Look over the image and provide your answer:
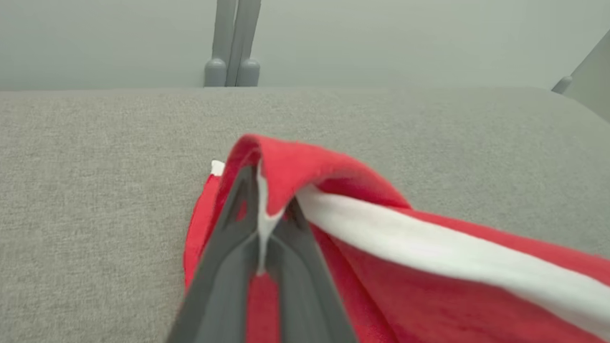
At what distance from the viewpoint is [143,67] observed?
57.2cm

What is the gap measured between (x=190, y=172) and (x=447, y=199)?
211mm

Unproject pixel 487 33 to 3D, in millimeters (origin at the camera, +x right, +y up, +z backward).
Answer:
(403, 309, -829)

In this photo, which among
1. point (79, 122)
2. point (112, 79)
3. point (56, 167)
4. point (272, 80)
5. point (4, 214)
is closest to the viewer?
point (4, 214)

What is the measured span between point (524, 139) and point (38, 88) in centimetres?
70.5

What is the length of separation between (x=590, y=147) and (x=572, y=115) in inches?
3.53

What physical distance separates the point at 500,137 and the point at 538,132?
0.076 m

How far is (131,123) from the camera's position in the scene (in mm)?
274

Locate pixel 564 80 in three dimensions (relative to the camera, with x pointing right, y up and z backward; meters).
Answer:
(0.724, 0.259, -1.074)

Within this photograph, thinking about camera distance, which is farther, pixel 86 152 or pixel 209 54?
pixel 209 54

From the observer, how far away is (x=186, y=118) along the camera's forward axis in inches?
11.75

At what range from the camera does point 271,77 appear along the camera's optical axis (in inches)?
27.33

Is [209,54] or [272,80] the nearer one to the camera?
[209,54]

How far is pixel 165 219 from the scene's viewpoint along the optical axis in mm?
217

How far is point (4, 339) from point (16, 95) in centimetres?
22.9

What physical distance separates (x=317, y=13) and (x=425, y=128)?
35.5 cm

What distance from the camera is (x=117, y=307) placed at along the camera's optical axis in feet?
0.568

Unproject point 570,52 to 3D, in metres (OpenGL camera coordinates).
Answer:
(0.691, 0.312, -0.995)

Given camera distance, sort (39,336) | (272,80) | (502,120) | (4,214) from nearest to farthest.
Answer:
(39,336) < (4,214) < (502,120) < (272,80)

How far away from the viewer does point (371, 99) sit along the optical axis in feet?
1.378

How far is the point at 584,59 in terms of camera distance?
3.394 ft

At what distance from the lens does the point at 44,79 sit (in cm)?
51.6

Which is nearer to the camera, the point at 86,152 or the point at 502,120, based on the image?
the point at 86,152
